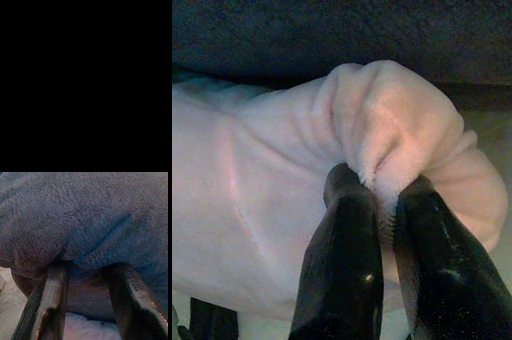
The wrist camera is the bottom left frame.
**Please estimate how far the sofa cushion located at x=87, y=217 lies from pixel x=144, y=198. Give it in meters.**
0.031 m

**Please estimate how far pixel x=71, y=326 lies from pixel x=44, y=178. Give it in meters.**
0.255 m

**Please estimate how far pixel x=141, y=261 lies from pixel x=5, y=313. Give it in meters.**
0.629 m

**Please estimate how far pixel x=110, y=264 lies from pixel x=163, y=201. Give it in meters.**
0.046 m

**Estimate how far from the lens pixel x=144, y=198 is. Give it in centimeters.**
The depth is 7.4 cm.

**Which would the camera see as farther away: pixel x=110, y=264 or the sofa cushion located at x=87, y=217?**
pixel x=110, y=264

